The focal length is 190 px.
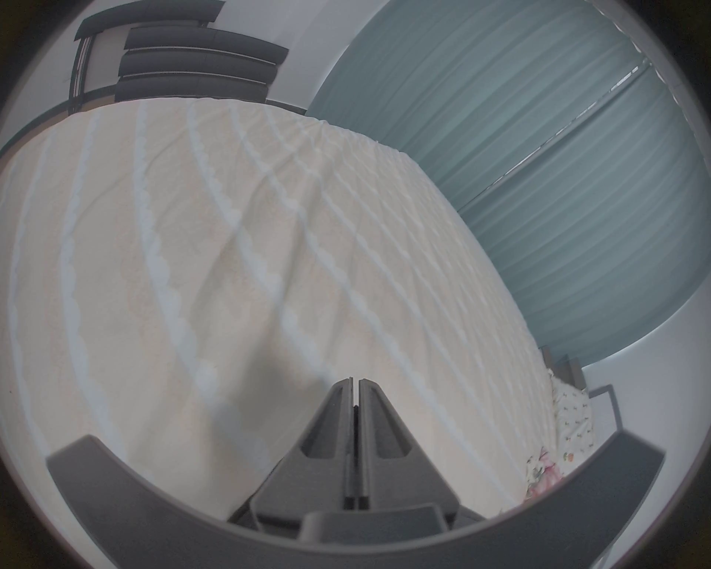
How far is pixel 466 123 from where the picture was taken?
0.900m

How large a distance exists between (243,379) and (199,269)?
8.6 centimetres

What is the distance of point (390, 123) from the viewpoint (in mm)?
1181

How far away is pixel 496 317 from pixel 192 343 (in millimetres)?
664

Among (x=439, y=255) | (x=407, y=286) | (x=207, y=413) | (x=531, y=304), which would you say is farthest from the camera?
(x=531, y=304)

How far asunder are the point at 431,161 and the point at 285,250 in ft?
4.609

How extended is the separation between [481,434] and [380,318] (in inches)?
10.02

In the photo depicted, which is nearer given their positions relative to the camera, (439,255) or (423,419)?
(423,419)

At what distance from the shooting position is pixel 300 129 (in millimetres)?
319

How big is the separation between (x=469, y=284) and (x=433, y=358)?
1.031 feet

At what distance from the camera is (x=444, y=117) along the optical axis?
96.0 centimetres

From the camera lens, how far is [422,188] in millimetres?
662

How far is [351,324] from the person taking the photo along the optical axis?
0.181 m

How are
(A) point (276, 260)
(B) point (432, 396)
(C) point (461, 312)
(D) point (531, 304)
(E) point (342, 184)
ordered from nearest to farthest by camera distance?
1. (A) point (276, 260)
2. (B) point (432, 396)
3. (E) point (342, 184)
4. (C) point (461, 312)
5. (D) point (531, 304)

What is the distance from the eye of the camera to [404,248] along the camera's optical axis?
0.320 metres

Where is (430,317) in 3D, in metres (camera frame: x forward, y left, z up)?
(0.268, -0.111, -0.048)

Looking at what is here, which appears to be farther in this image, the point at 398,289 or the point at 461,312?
the point at 461,312

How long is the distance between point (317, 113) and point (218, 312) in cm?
217.9

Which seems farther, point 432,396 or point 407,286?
point 407,286

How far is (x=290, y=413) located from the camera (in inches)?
4.47

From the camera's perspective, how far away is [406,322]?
23.1 centimetres

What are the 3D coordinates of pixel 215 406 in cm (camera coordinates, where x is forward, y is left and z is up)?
(8.9, 8.4, -7.4)

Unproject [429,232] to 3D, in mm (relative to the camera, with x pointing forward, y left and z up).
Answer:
(444, -182, 127)
